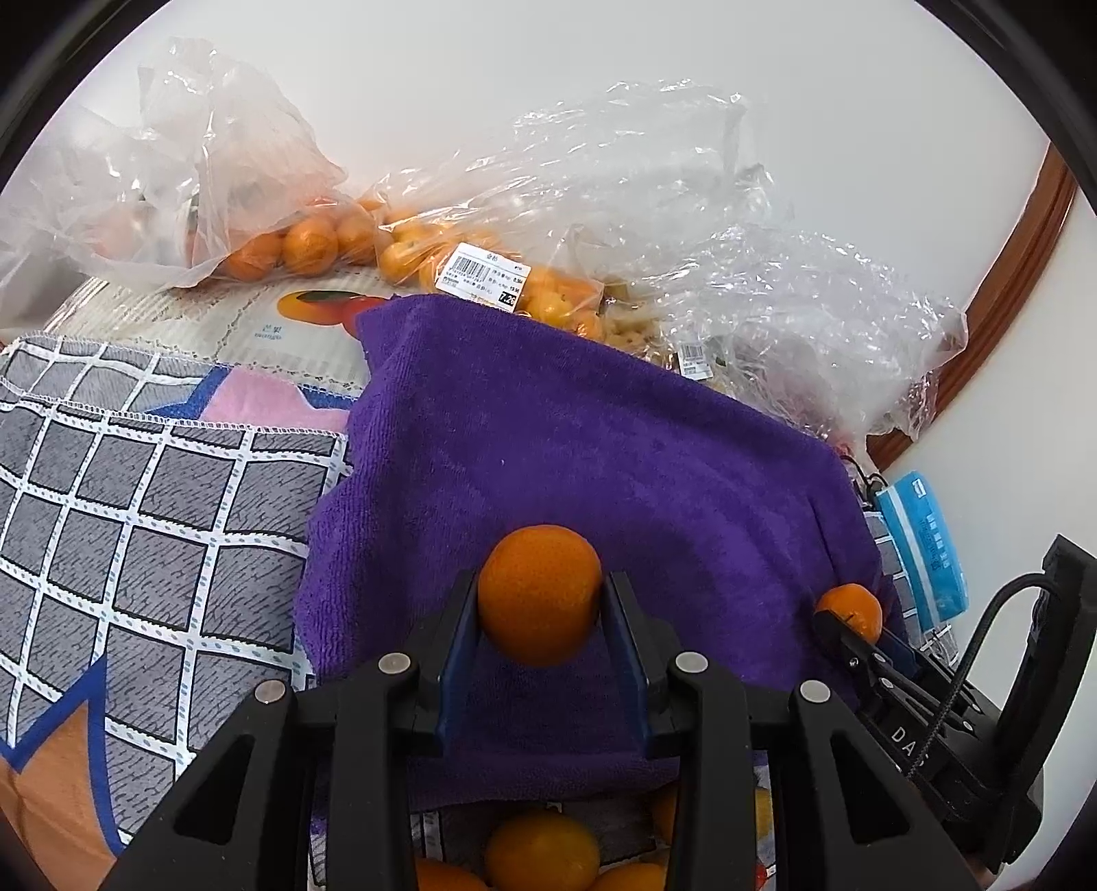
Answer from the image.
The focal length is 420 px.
Q1. How much is the width of the large orange located at [542, 576] (cm)? No need to be exact. Digits only.
A1. 3

Q2. Estimate the camera's range to the large orange located at [542, 576]. Measure in cm. No need to be exact. Digits only.
A2. 10

Q3. How far do you reckon the purple terry towel located at [489, 422] is from the large orange located at [542, 576] (cm)? No need to be exact. Digits only.
A3. 11

